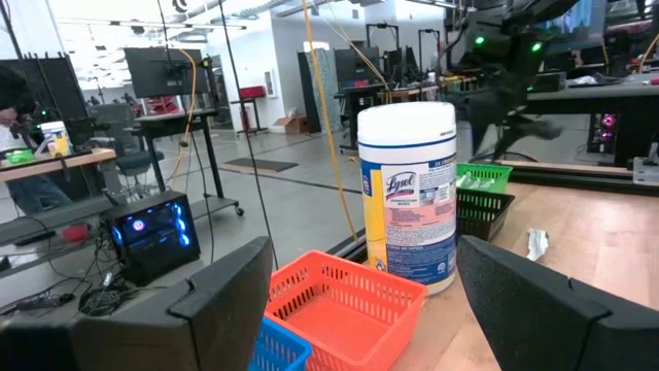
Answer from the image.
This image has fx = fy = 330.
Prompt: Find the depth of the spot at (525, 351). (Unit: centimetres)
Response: 7.4 centimetres.

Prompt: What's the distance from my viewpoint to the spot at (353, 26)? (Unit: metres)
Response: Roughly 5.273 metres.

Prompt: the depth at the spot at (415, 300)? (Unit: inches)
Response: Roughly 11.8 inches.

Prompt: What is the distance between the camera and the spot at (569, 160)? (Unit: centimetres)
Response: The depth is 285.2 centimetres.

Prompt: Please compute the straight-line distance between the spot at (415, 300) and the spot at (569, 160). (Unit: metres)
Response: Roughly 3.246 metres.

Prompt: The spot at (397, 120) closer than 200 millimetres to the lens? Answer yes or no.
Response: no

